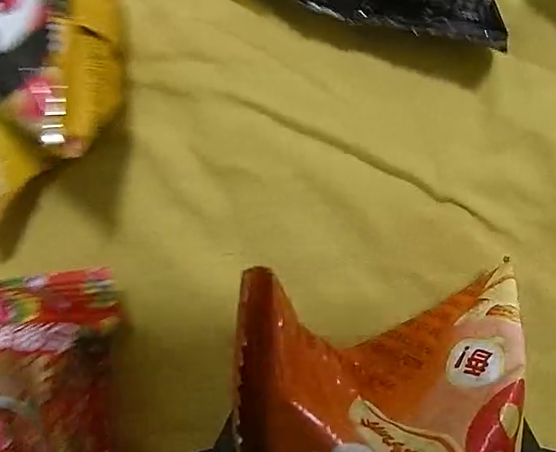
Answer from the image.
In this picture, how far from the camera is the surface at [383, 23]?
11.5 cm.

How far off is the red snack bag at pixel [29, 398] from whoever took this picture?
10.3 cm.

What's the distance from my viewpoint to the yellow-clothed round table at pixel [369, 164]?
11.5 cm.

what is distance between the surface at [23, 245] and the yellow-clothed round table at pixel [369, 164]
9.3 cm.

If you measured straight from the red snack bag at pixel [29, 398] to the surface at [275, 92] with a ruler, what would you get?
9.4 cm.

Give the depth of the surface at [534, 321] relative to the camera.
10.8 cm.

please estimate depth for the surface at [293, 199]
11.6 cm.

